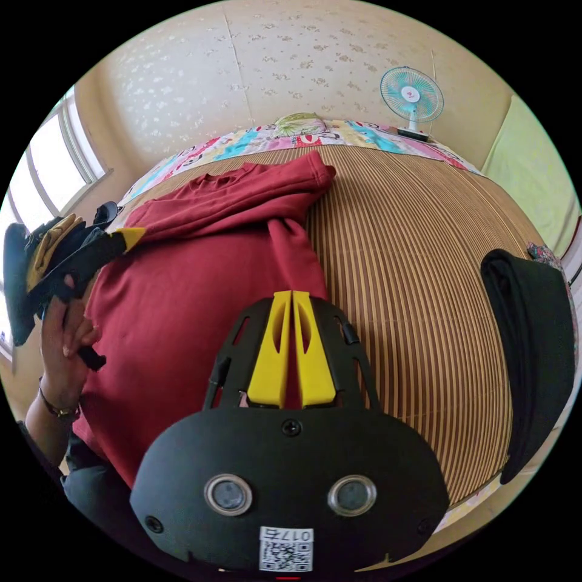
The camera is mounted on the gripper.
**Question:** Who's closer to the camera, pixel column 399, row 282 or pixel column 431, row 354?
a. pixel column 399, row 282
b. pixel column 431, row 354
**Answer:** b

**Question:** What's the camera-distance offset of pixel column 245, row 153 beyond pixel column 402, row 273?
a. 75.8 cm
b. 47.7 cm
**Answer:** b

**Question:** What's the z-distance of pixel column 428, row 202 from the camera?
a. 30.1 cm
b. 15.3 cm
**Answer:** a

